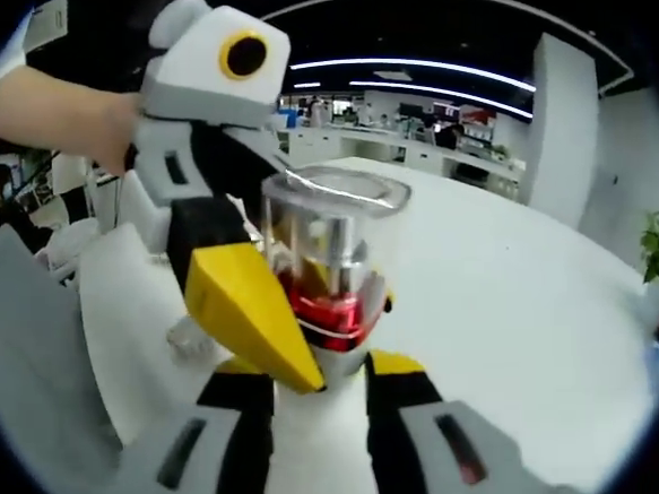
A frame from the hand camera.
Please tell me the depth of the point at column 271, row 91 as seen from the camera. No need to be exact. The camera is 4 in from the point at column 271, row 91.
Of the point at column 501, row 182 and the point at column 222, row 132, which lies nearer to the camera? The point at column 222, row 132.
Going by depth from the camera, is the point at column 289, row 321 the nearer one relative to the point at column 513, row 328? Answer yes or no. Yes.
